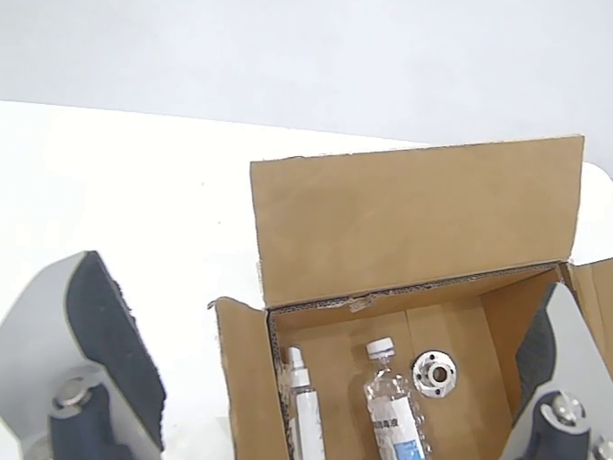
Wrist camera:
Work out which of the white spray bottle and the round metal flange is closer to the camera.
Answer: the white spray bottle
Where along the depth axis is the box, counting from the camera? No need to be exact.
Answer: 36 cm
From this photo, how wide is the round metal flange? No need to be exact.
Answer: 6 cm
